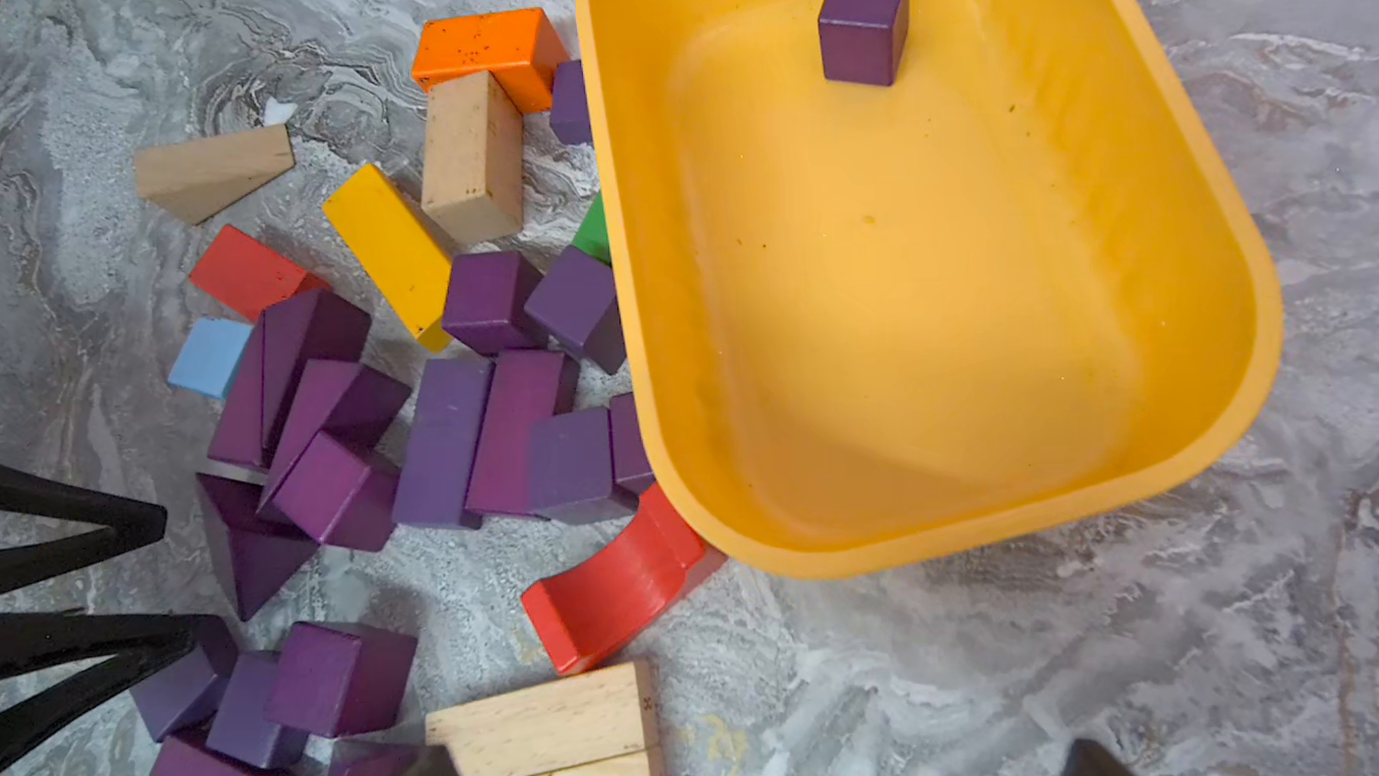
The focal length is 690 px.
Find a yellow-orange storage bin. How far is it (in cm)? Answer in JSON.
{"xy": [953, 296], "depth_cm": 24.7}
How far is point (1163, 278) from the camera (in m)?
0.206
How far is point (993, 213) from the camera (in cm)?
25.4
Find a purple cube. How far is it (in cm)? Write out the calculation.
Pixel: (864, 8)
Opposite edges: (818, 19), (907, 26)
Size in the image = sqrt((907 - 818)^2 + (26 - 19)^2) = 89 px
Physical size ≈ 3.3 cm
Depth = focal length * physical size / size in the image = 690 * 3.3 / 89 = 25.6 cm
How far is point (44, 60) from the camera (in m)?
0.413
